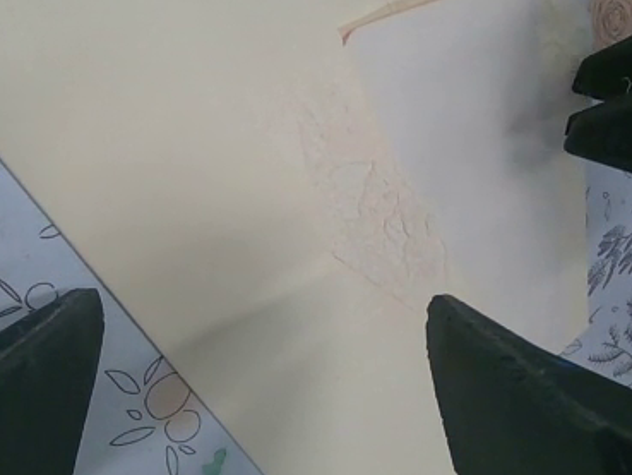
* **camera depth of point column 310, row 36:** 6.9 inches
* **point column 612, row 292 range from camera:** 11.2 inches
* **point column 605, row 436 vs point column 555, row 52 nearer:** point column 605, row 436
